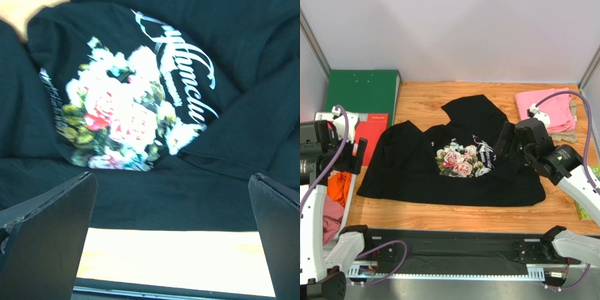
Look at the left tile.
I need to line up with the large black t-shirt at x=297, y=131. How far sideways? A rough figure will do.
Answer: Maybe 14 centimetres right.
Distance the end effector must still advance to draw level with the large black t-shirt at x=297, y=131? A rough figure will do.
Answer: Something like 12 centimetres.
